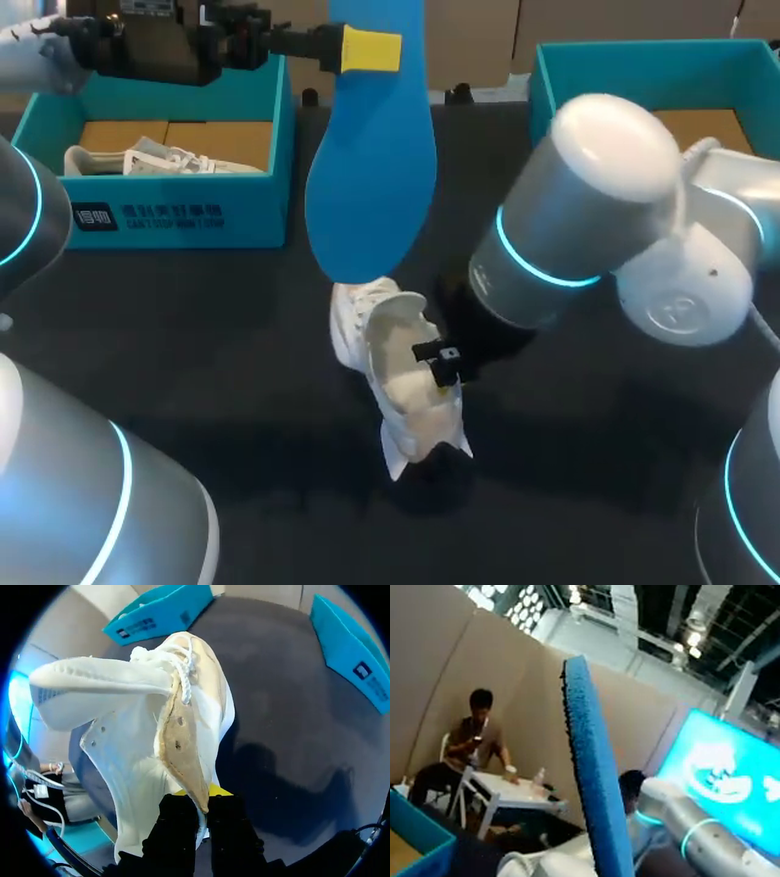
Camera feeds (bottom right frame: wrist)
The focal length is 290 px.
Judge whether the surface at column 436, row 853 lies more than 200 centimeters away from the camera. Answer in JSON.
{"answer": false}

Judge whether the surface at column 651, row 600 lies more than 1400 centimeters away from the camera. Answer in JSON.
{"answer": false}

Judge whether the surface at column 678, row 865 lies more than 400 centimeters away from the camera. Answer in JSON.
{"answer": false}

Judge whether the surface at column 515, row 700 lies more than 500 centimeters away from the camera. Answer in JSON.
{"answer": false}

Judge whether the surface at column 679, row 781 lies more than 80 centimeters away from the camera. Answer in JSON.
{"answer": true}

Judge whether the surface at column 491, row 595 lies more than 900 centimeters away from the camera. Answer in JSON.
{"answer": false}

